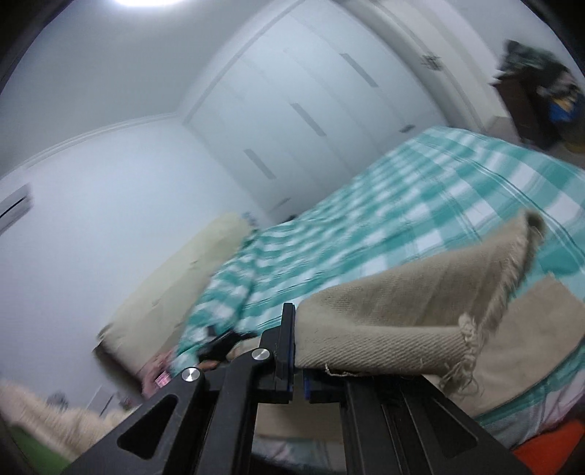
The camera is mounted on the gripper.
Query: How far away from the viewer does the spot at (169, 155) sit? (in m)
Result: Looks like 1.90 m.
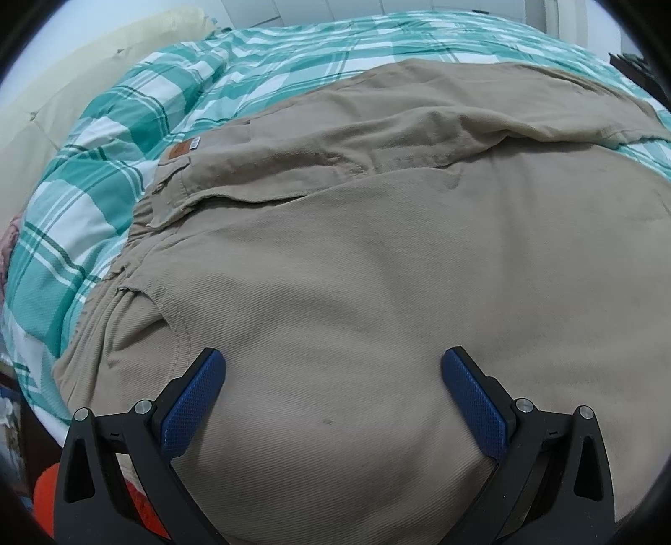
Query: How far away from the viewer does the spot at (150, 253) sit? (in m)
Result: Looks like 0.13 m.
